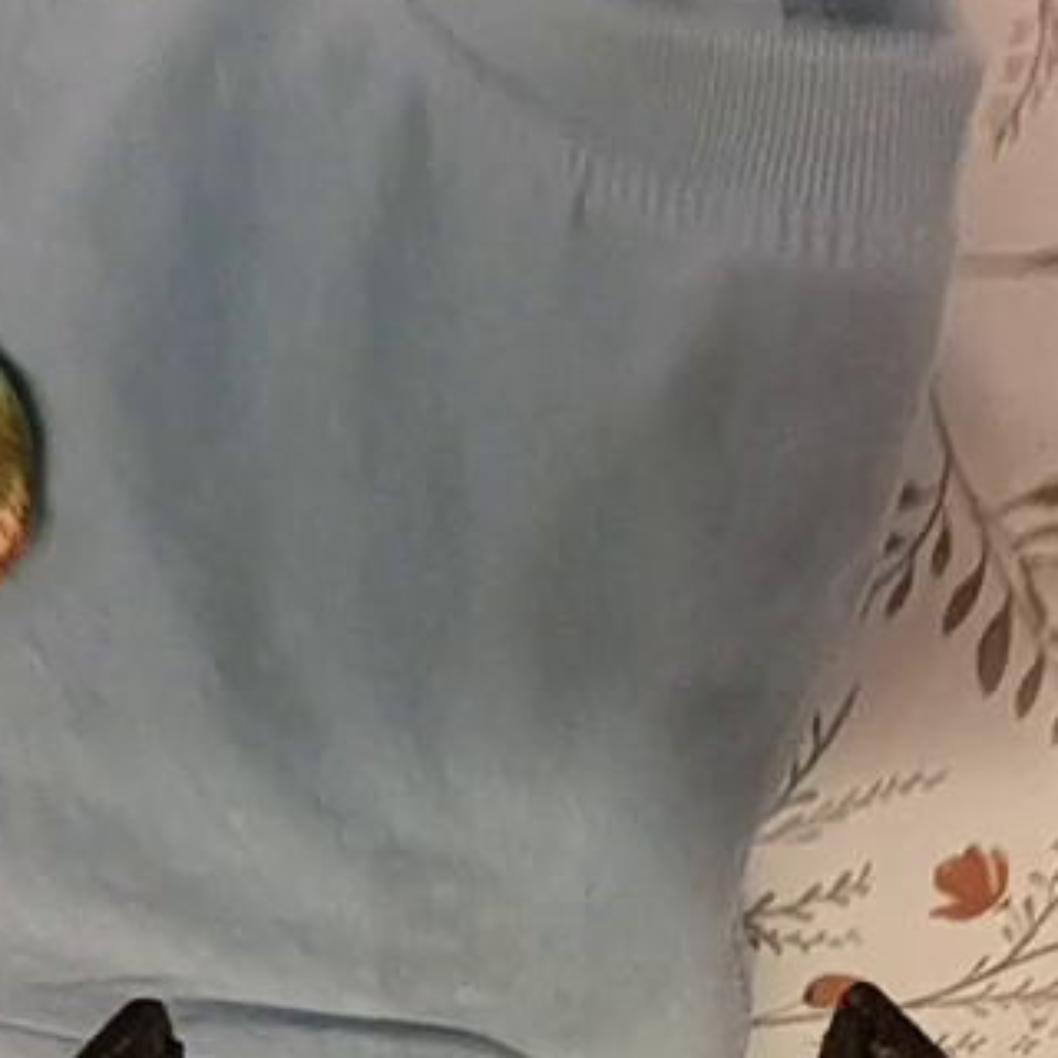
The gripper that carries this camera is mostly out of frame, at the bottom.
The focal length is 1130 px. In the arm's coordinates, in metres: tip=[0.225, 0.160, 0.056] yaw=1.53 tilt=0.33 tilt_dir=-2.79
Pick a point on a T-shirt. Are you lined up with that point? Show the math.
T-shirt: at (418, 100)
Where the gripper would land: (546, 825)
Error right in the image ~ -0.014 m
Error up in the image ~ 0.091 m
Image right, in the arm's axes = (cos(yaw), sin(yaw)) = (cos(1.53), sin(1.53)) = (0.041, 0.999)
Image up, in the arm's axes = (-sin(yaw), cos(yaw)) = (-0.999, 0.041)
Move = error right * image right + error up * image up = -0.014 * (0.041, 0.999) + 0.091 * (-0.999, 0.041) = (-0.091, -0.010) m
New position = tip + move = (0.225, 0.160) + (-0.091, -0.010) = (0.134, 0.150) m
Distance to move = sqrt((-0.091)**2 + (-0.010)**2) = 0.092 m
Lined up (within 0.02 m)? 0.092 >= 0.02, so no
